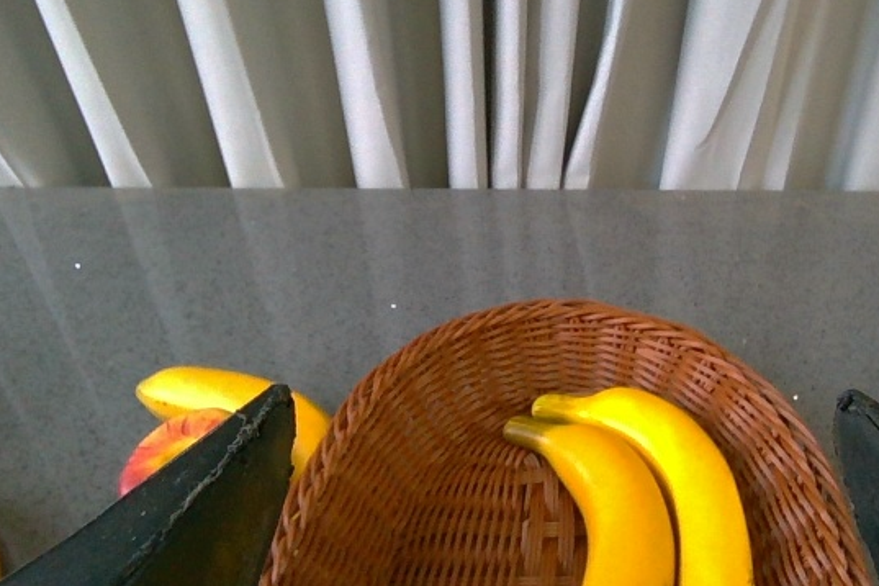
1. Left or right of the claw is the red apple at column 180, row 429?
left
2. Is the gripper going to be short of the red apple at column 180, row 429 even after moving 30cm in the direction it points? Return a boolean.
false
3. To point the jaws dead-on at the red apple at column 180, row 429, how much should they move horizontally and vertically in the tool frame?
left by 18.0cm, then down by 17.4cm
